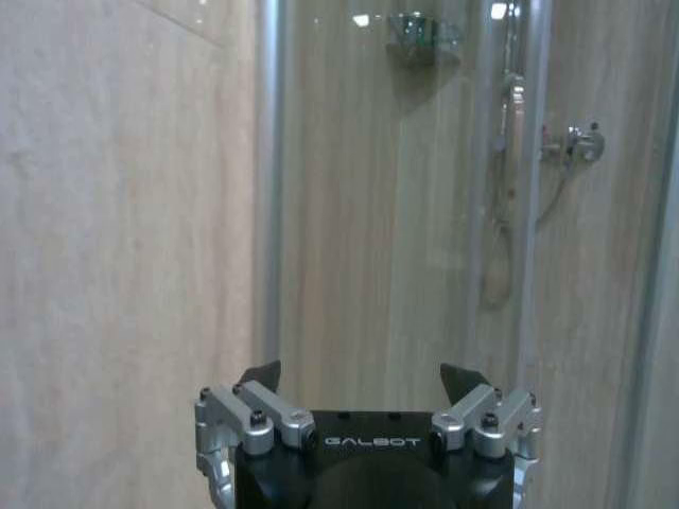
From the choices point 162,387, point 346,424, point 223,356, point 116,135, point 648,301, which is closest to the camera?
point 346,424

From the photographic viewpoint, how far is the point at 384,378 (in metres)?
0.587

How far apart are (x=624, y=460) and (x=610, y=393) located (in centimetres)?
16.2

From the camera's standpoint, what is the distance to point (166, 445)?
0.516 m

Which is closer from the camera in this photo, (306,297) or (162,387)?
(162,387)

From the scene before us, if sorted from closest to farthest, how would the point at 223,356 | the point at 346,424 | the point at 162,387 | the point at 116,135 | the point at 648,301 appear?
the point at 346,424 → the point at 116,135 → the point at 162,387 → the point at 223,356 → the point at 648,301

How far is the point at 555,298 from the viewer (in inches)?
45.81

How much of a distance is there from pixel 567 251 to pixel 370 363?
2.949 ft

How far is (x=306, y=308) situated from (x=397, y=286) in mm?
177

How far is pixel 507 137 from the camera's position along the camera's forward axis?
49.6 centimetres

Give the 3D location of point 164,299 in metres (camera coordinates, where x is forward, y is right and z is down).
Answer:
(0.497, -0.257, 0.048)

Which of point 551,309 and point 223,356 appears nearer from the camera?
point 223,356

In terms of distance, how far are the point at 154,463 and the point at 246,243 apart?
11.64 inches

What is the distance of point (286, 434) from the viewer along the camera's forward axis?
12.2 centimetres

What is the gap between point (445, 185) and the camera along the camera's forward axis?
53.4cm

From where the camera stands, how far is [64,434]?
397mm

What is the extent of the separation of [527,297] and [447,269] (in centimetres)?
12.4

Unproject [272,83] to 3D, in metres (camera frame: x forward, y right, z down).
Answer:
(0.633, -0.131, -0.235)

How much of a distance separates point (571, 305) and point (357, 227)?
0.930 m

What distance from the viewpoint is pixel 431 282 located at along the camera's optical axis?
1.799ft

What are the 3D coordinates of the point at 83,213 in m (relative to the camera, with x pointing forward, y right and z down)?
(0.396, -0.299, -0.035)

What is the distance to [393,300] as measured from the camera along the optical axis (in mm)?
575

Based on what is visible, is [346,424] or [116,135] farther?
[116,135]
